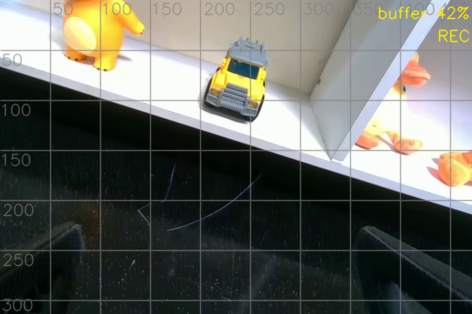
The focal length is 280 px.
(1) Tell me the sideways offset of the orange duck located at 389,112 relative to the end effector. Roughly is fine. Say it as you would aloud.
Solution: right: two hundred eight millimetres
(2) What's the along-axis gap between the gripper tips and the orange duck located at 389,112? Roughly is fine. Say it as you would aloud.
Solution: two hundred sixty-eight millimetres
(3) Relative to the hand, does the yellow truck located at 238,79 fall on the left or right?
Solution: right
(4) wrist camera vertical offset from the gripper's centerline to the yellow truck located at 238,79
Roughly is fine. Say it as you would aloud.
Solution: up: fifteen millimetres
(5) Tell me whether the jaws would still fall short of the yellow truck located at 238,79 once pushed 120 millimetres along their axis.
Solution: yes
